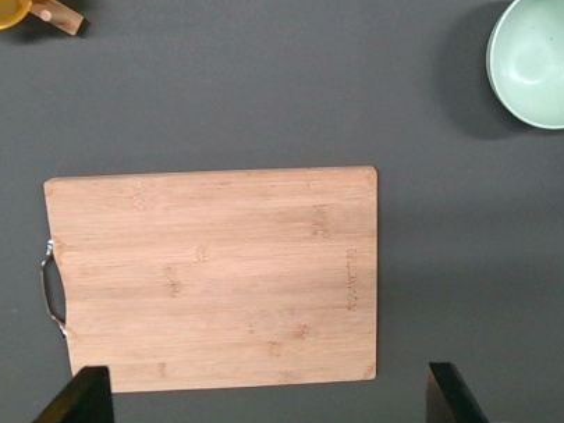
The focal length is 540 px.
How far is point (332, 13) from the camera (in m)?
0.523
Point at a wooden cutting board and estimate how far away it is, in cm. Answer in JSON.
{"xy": [219, 278], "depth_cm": 56.5}
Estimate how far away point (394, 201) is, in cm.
56.8
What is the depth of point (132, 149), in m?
0.542
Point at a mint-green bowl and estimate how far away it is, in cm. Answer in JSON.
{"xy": [561, 43], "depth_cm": 53.0}
